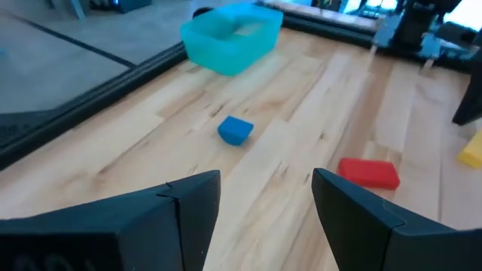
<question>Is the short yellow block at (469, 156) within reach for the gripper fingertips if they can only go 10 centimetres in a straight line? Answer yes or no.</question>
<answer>no</answer>
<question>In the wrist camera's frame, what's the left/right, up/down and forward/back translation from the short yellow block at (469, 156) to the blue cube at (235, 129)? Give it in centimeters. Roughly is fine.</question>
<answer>30 to the left, 4 up and 1 forward</answer>
